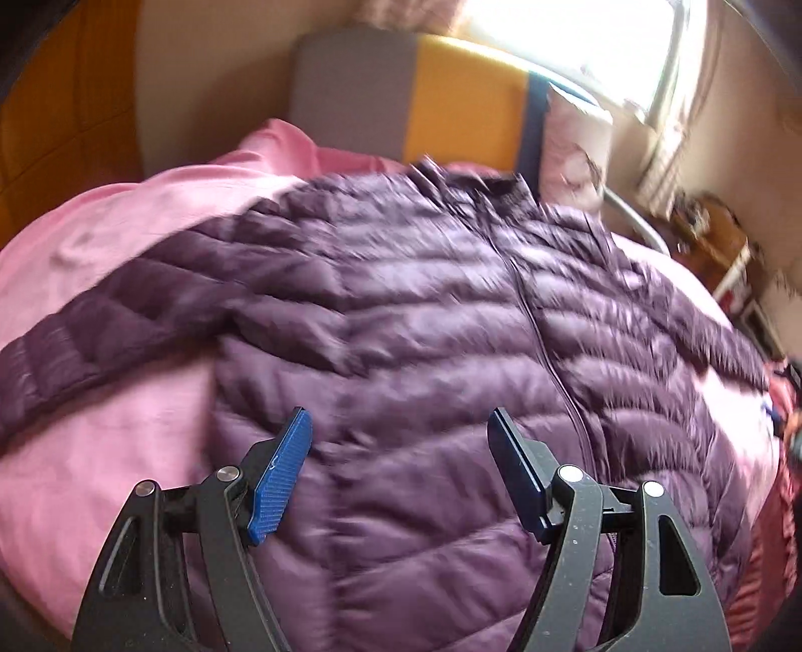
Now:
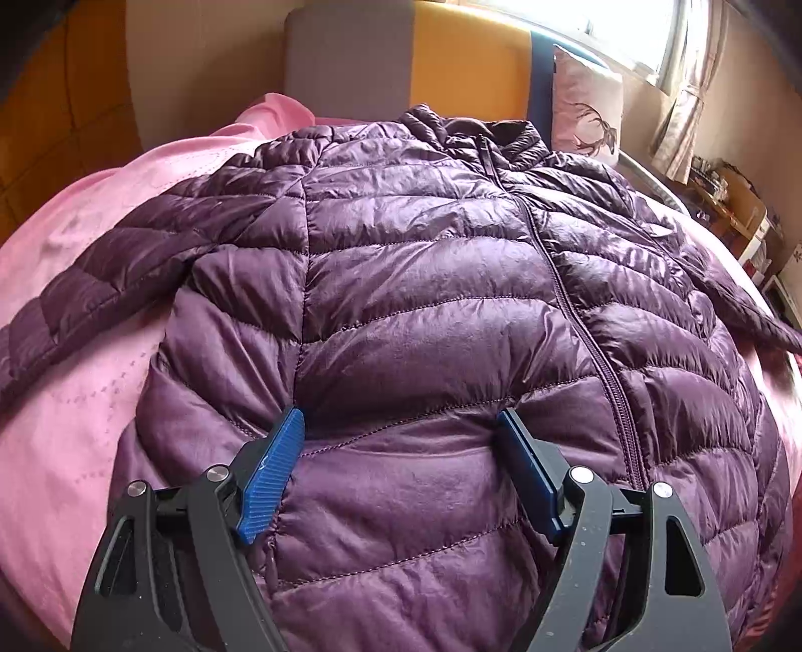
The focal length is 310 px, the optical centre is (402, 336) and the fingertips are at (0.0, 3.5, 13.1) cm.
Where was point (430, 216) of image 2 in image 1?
[438, 281]
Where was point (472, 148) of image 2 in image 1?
[470, 205]
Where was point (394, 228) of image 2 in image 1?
[411, 293]
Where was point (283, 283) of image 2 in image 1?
[324, 335]
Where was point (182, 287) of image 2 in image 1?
[227, 332]
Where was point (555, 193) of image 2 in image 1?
[540, 251]
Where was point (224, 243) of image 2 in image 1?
[266, 295]
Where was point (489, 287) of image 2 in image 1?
[484, 344]
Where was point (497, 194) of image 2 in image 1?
[491, 258]
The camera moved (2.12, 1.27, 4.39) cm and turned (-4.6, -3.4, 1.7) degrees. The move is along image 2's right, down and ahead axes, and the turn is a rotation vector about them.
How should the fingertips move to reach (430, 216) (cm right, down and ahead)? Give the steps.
Same point in image 1: (438, 281)
Lens distortion: too large to triangulate
Estimated depth: about 17.1 cm
Right of the camera: about 1.6 cm
Down from the camera: about -7.0 cm
Offset = (right, down, depth) - fingertips = (1.6, -7.0, 17.1) - (0.0, 3.5, 13.1) = (1.6, -10.5, 4.0) cm
Between the fingers? no
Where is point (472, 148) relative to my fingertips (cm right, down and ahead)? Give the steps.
Same point in image 1: (470, 205)
Lens distortion: too large to triangulate
Estimated depth: about 26.2 cm
Right of the camera: about 7.1 cm
Down from the camera: about -18.8 cm
Offset = (right, down, depth) - fingertips = (7.1, -18.8, 26.2) - (0.0, 3.5, 13.1) = (7.1, -22.3, 13.1) cm
Between the fingers? no
